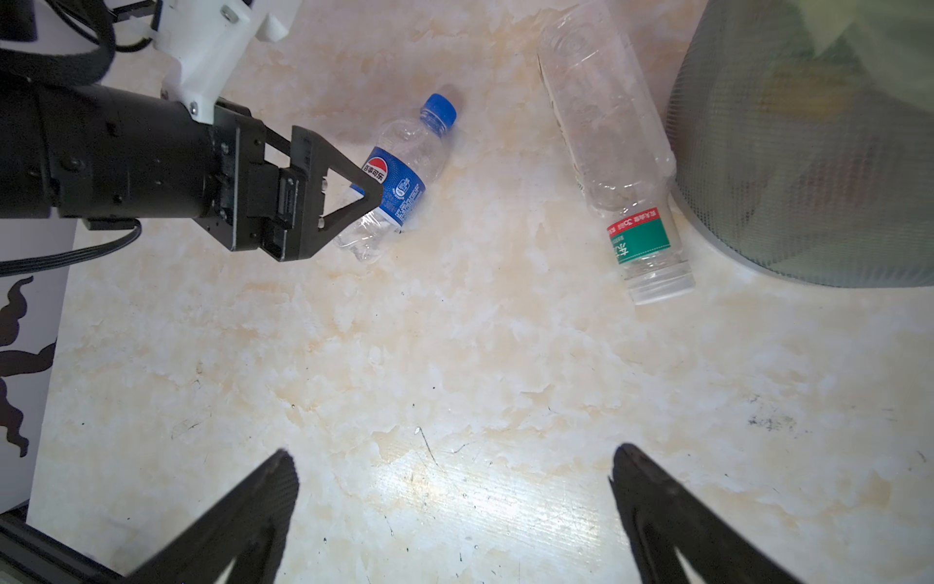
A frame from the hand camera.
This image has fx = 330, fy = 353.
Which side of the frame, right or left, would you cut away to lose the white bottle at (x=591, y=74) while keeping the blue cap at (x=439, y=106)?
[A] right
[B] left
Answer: A
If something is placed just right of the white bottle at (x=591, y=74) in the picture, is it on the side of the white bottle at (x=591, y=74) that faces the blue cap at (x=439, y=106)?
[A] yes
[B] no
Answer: B
